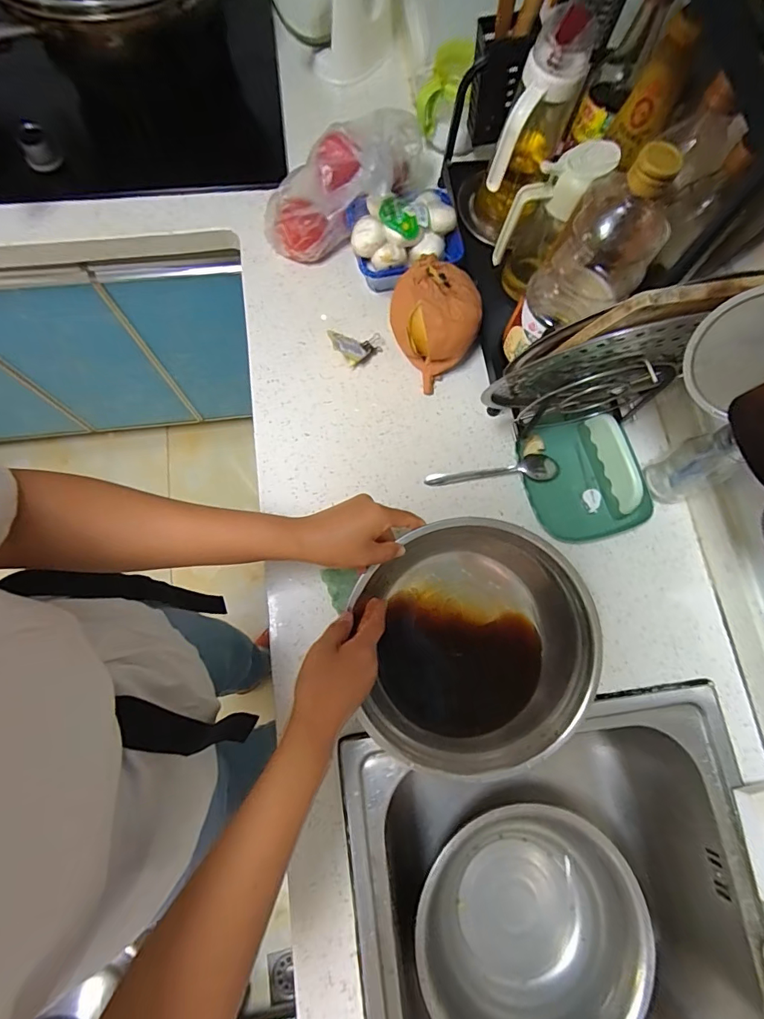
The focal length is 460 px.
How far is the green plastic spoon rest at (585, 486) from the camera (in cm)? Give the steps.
Edges: (556, 420), (599, 540)
Actual size parallel to the image plane ~ 15.6 cm
Size in the image = sqrt((599 - 556)**2 + (540 - 420)**2) = 127 px
Distance from the camera = focal length * actual size / size in the image = 460 * 15.6 / 127 = 56.5 cm
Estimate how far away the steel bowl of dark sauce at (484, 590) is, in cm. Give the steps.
Edges: (476, 518), (476, 776)
Actual size parallel to the image plane ~ 26.3 cm
Size in the image = 776 - 518 = 258 px
Distance from the camera = focal length * actual size / size in the image = 460 * 26.3 / 258 = 46.9 cm
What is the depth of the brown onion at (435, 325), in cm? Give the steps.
Edges: (429, 256), (429, 395)
Actual size parallel to the image plane ~ 17.9 cm
Size in the image = 395 - 256 = 139 px
Distance from the camera = focal length * actual size / size in the image = 460 * 17.9 / 139 = 59.2 cm
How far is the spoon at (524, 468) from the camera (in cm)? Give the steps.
Edges: (427, 476), (559, 469)
Actual size parallel to the image plane ~ 16.8 cm
Size in the image = sqrt((559 - 427)**2 + (476 - 469)**2) = 132 px
Distance from the camera = focal length * actual size / size in the image = 460 * 16.8 / 132 = 58.5 cm
